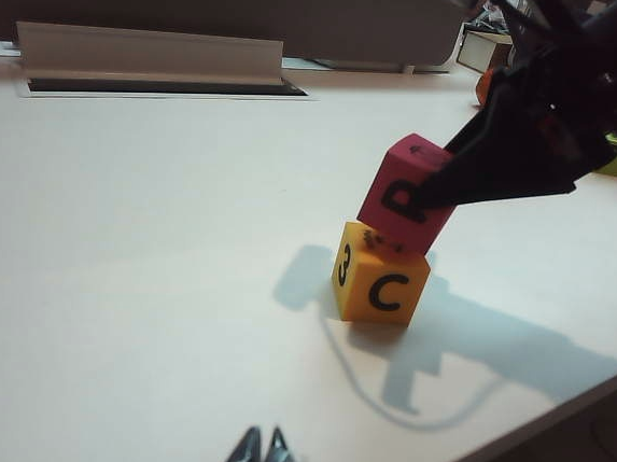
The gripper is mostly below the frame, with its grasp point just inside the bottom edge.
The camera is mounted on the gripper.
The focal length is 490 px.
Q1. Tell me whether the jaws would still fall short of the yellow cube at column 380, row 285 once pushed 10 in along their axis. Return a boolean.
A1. False

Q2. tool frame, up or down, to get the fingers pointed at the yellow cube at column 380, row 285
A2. down

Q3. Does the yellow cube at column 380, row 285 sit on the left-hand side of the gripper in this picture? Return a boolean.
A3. False

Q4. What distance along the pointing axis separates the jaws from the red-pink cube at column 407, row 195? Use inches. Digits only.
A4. 8

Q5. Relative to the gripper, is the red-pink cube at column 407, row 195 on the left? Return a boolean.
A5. False

